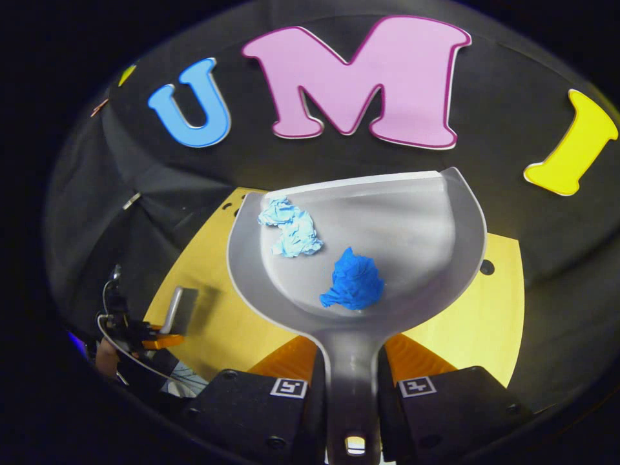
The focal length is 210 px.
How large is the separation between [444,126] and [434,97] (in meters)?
0.06

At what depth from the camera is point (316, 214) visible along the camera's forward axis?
188 mm

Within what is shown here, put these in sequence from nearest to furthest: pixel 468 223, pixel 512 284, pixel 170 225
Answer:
pixel 468 223, pixel 512 284, pixel 170 225

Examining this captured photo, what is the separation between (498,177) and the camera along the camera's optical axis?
9.73 inches

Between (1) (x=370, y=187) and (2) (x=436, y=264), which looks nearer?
(2) (x=436, y=264)

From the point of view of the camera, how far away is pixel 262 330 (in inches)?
17.24

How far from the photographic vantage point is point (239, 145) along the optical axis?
1.593 feet

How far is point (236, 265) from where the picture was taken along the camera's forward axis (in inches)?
6.18

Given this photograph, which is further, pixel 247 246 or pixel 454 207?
pixel 247 246

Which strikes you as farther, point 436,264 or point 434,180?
point 434,180

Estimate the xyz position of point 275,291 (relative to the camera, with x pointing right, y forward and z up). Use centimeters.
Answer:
(-3.0, 16.2, -5.4)

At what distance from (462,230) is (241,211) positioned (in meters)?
0.19

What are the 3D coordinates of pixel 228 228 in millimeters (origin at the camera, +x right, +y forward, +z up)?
(-294, 706, 16)

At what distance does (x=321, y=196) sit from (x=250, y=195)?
71 mm

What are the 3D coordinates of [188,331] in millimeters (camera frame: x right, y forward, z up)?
(-379, 467, -319)

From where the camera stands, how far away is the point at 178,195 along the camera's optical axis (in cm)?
80.4

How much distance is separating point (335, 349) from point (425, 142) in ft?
1.17

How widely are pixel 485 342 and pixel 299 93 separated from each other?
0.68 meters

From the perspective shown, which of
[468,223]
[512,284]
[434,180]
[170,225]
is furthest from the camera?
[170,225]

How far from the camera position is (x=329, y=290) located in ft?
0.50

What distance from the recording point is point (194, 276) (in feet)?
1.96

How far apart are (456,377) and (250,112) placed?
512 mm

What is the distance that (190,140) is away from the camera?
508mm
